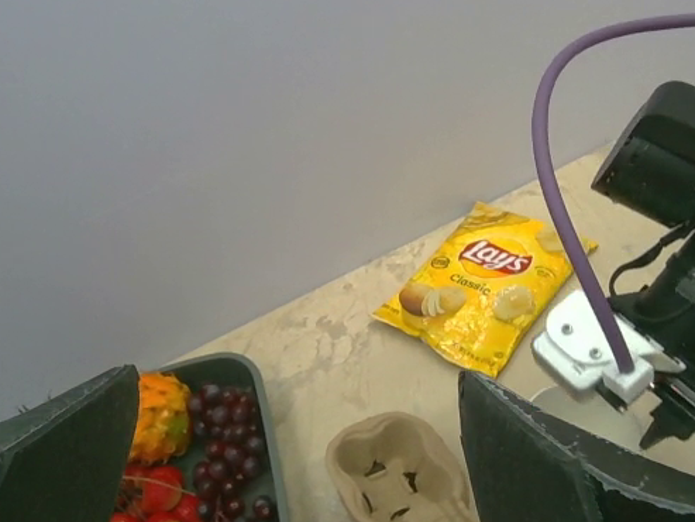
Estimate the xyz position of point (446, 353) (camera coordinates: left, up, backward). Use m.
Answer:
(-0.111, -0.105, -0.623)

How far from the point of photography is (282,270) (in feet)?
2.370

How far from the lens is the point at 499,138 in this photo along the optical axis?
2.449ft

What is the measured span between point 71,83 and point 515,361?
0.529m

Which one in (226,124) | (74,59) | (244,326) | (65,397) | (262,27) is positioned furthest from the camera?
(244,326)

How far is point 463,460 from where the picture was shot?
1.778 feet

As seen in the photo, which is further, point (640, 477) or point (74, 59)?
point (74, 59)

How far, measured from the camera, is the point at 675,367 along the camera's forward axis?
30.8cm

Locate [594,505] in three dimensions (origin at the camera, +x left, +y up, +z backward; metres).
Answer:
(-0.034, -0.034, -0.075)

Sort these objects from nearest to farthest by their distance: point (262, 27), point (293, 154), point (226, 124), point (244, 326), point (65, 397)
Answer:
point (65, 397)
point (262, 27)
point (226, 124)
point (293, 154)
point (244, 326)

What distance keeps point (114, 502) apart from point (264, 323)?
2.032 feet

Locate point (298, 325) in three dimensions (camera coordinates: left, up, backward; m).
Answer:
(0.066, -0.086, -0.725)

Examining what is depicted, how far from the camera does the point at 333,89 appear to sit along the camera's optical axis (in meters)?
0.609

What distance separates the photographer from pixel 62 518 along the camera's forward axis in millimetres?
99

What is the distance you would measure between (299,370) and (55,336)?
296mm

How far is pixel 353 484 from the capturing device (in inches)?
17.32

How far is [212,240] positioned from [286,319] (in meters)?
0.155

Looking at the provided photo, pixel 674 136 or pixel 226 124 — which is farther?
pixel 226 124

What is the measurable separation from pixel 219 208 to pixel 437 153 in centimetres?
28.8

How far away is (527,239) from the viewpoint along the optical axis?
707 mm

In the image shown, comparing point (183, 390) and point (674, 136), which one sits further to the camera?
point (183, 390)

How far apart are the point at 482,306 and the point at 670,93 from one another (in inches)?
14.48

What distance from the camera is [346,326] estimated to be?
0.705 meters
